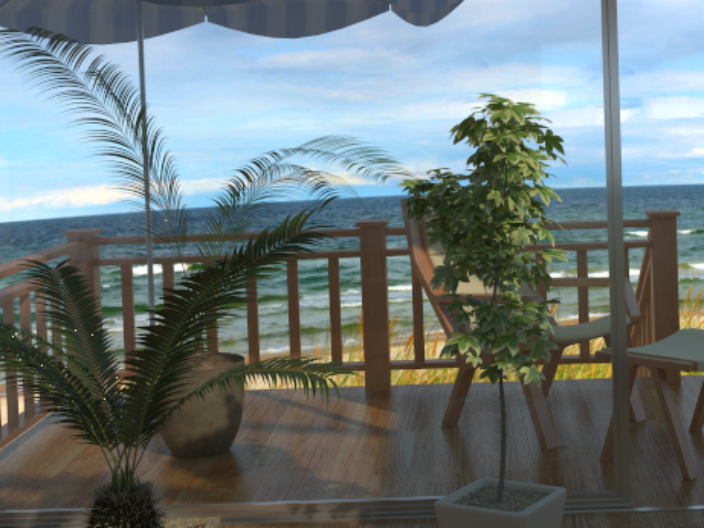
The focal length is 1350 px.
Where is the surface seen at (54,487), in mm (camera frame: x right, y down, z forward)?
(-997, 748, 4770)

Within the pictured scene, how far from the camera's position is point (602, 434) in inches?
180

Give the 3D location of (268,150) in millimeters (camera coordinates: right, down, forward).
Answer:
(-279, -382, 4562)

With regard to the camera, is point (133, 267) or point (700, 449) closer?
point (133, 267)

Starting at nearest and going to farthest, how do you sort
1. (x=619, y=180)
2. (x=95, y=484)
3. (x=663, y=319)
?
(x=619, y=180), (x=95, y=484), (x=663, y=319)

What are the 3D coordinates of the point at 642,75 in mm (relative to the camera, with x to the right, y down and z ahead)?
(2360, -1530, 10804)

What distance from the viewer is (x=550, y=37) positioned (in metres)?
4.43

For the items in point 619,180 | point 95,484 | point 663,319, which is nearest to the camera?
point 619,180

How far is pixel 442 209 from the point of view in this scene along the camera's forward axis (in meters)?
3.98

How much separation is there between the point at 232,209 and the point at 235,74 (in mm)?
455

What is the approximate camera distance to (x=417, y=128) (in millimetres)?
4507

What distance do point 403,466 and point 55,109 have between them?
167cm

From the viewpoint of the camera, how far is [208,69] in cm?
455

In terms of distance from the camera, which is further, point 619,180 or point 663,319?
point 663,319

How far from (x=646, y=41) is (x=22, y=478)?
291 inches

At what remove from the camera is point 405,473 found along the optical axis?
465cm

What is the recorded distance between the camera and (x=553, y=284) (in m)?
4.53

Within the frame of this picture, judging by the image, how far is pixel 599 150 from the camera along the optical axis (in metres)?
4.46

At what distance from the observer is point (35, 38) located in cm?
459

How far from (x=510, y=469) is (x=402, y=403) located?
1.40 feet

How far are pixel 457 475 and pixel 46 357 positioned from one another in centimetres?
175

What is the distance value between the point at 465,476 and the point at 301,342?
715 millimetres

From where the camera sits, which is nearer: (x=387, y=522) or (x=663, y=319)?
(x=387, y=522)
